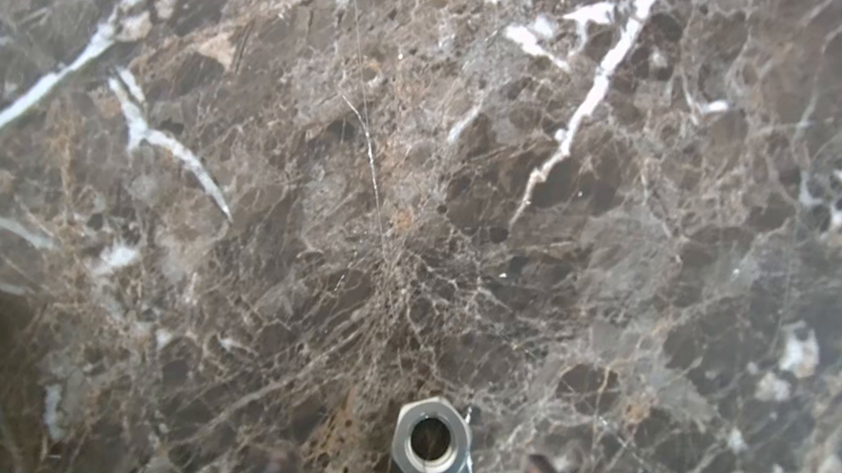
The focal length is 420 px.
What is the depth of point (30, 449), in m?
0.129
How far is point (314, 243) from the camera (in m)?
0.144
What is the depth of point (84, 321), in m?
0.138
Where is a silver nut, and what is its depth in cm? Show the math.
Location: (435, 468)
Endpoints: (392, 443), (471, 443)
Apparent size = 471 - 392 = 79 px
Physical size ≈ 2.4 cm
Distance from the camera = focal length · physical size / apparent size = 420 · 2.4 / 79 = 12.8 cm
